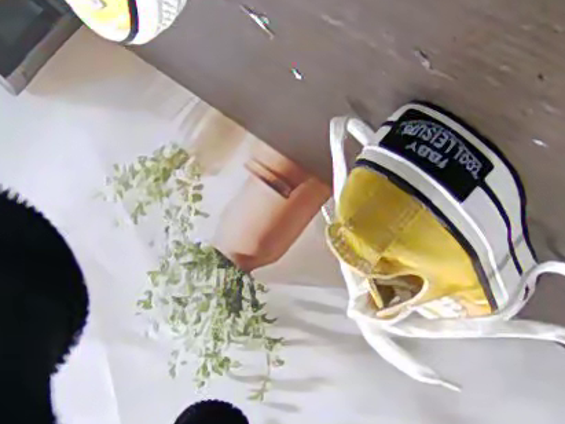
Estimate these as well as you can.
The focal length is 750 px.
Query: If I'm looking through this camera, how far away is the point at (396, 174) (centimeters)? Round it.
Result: The depth is 29cm.
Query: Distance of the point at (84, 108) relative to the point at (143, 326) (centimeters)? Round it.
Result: Roughly 26cm in a straight line.
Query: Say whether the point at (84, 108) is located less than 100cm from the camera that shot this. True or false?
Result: true
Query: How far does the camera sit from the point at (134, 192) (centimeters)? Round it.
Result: The point at (134, 192) sits about 73cm away.
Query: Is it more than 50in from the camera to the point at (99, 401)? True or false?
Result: false
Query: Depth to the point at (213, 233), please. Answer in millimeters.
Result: Around 680mm.
